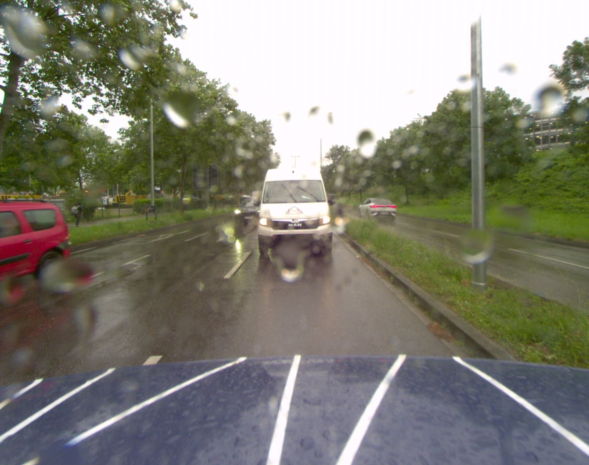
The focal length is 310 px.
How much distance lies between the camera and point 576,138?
11.8 meters

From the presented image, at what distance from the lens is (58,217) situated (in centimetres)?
682

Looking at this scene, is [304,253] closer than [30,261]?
No

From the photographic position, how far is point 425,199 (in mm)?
39168

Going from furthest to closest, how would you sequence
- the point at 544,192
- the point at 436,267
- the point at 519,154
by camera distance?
the point at 544,192
the point at 519,154
the point at 436,267

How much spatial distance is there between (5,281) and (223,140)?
58.0 feet

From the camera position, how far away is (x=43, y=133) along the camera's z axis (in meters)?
13.5

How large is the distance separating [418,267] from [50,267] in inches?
289

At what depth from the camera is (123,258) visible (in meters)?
9.40

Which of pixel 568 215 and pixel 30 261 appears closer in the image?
pixel 30 261

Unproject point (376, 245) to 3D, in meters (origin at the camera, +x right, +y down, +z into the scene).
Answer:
(2.16, 0.31, 8.17)

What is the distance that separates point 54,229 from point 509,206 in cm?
2827

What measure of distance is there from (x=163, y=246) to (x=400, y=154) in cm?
3133

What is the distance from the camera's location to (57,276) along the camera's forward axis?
658cm

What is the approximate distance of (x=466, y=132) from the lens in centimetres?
2119

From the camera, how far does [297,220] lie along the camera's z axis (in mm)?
7835

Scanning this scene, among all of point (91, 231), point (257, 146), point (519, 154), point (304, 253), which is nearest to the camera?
point (304, 253)

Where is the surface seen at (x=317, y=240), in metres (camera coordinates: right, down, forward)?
(0.57, 0.18, 7.77)

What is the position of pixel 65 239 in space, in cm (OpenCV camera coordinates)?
(-503, 12, 692)

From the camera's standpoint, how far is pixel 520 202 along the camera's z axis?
23.8 metres

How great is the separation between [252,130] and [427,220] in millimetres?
30843

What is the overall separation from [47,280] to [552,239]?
15.8 meters

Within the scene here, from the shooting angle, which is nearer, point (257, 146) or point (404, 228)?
point (404, 228)
